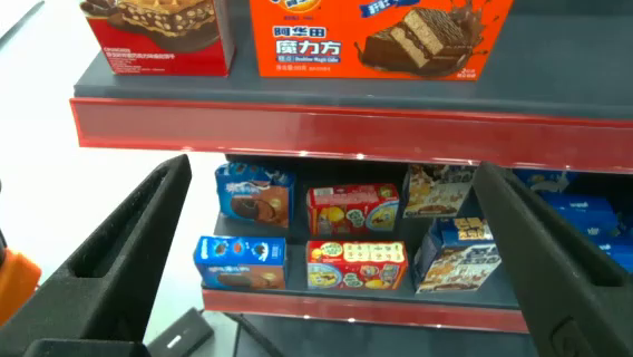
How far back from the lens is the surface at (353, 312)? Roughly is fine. Somewhere near 61 cm.
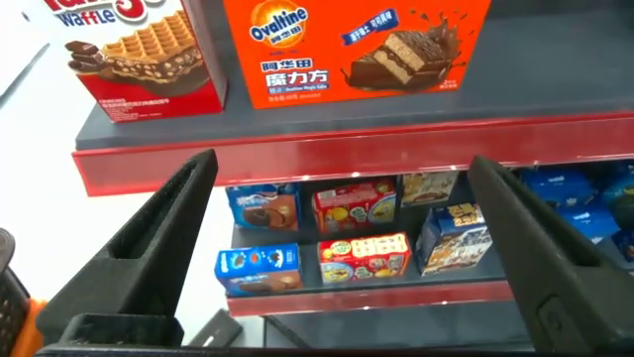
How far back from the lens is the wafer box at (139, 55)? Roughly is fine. Somewhere near 23 cm.
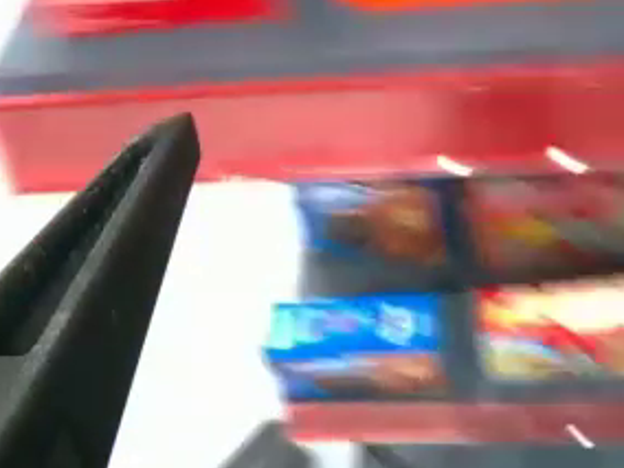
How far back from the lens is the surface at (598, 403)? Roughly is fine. Somewhere near 57 cm.
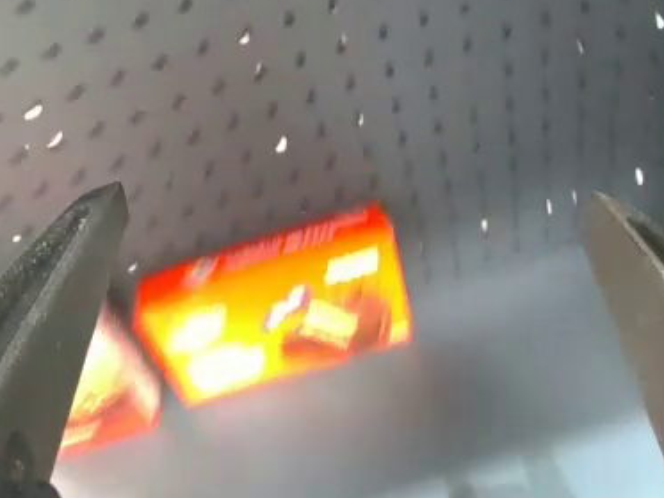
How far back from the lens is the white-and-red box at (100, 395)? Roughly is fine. Somewhere near 39 cm.
